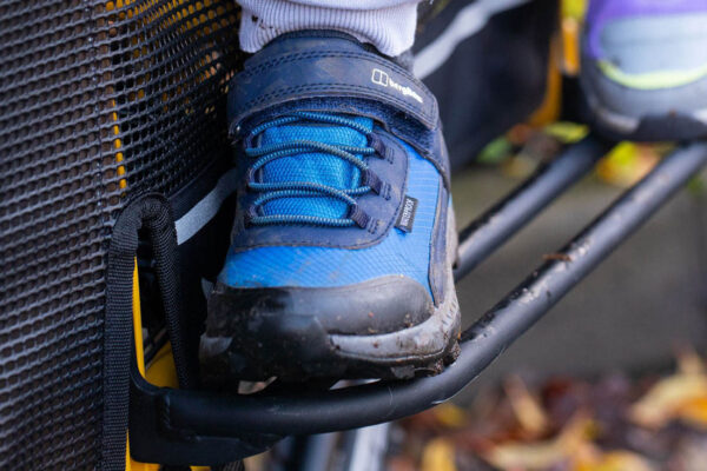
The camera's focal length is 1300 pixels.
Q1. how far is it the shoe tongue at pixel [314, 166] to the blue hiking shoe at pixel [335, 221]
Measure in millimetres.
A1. 23 mm

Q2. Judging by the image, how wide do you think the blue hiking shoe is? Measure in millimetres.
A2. 67 mm

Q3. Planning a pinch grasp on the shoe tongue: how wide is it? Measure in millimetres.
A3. 41 mm

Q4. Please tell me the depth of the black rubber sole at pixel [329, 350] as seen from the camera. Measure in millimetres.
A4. 373 mm

